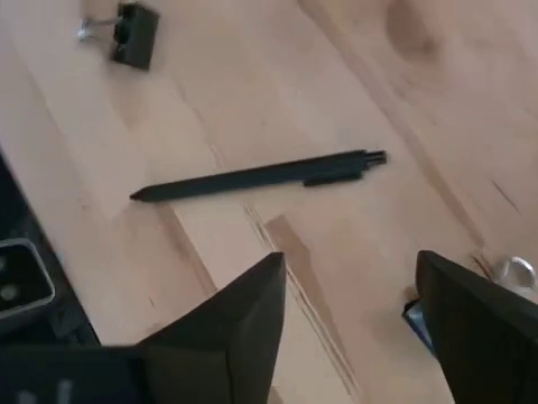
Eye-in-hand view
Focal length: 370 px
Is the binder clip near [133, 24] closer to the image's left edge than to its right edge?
yes
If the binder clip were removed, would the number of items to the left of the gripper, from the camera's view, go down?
yes
